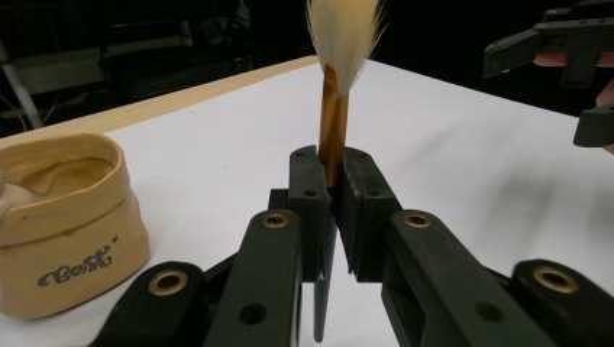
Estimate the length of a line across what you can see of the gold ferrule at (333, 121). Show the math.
Real size ≈ 3.4 cm
Opposite edges: (328, 185), (337, 77)
Size in pixels = √((337 - 328)² + (185 - 77)²) = 108 px
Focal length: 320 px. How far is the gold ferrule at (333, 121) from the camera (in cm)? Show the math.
Distance from the camera = focal length × real size / size in pixels = 320 × 3.4 / 108 = 10.1 cm
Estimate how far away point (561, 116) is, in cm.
45.7
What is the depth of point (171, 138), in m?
0.339
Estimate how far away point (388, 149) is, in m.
0.350
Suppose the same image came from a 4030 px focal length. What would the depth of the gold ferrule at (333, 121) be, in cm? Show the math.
Distance from the camera = focal length × real size / size in pixels = 4030 × 3.4 / 108 = 126.9 cm
